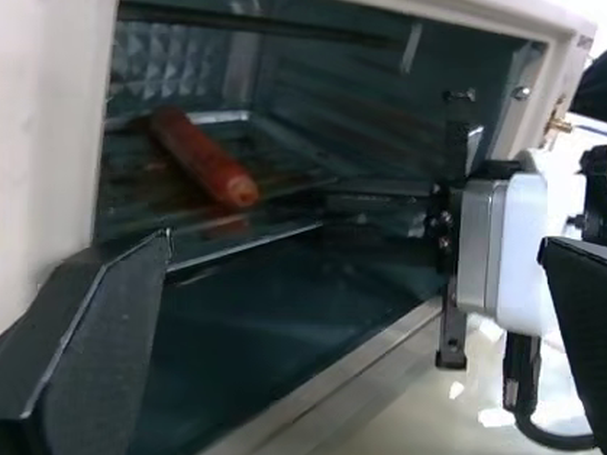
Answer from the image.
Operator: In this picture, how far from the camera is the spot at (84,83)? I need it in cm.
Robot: 9.6cm
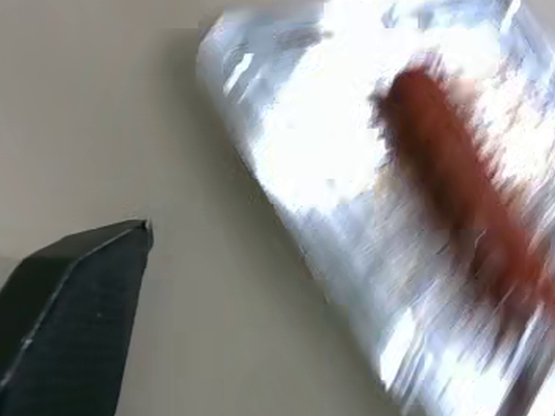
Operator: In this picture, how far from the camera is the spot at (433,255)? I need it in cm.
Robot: 17.1cm
